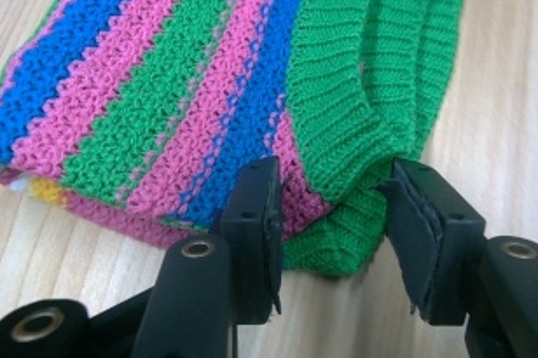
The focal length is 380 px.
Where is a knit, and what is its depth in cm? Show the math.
Location: (170, 82)
Edge pixels: (4, 70), (427, 135)
Size in the image = √((427 − 4)² + (135 − 70)²) = 428 px
True size ≈ 13.3 cm
Depth = focal length × true size ÷ size in the image = 380 × 13.3 ÷ 428 = 11.8 cm
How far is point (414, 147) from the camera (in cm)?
10.7
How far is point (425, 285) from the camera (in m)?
0.080
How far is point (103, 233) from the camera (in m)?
0.109
